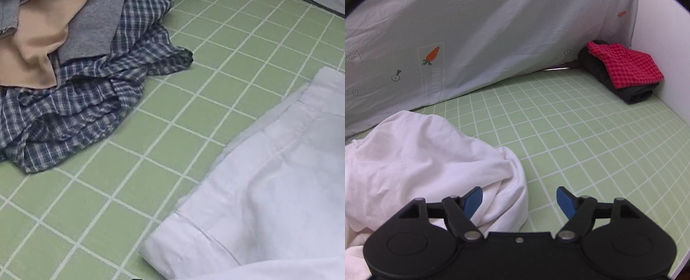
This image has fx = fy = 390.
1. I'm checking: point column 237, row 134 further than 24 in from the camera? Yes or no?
no
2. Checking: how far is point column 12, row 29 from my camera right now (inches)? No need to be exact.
~15 in
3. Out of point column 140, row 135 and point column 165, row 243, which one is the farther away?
point column 140, row 135
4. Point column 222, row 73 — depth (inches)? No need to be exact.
~16 in
